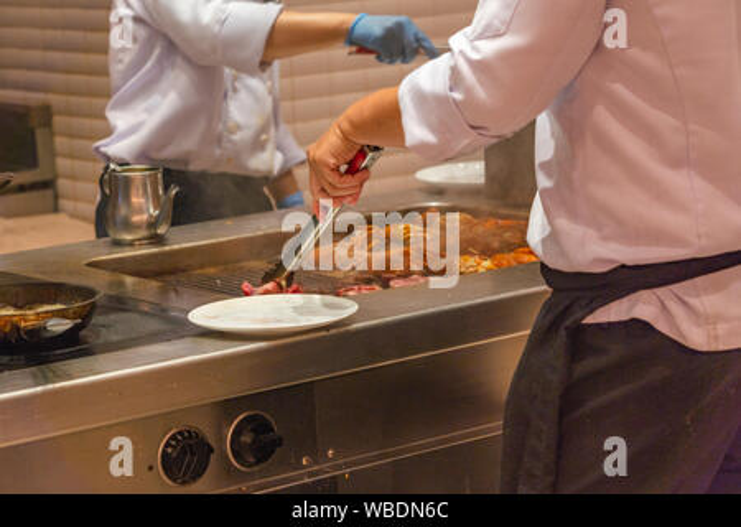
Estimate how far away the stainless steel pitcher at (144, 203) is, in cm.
236.9
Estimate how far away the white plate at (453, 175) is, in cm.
302.9
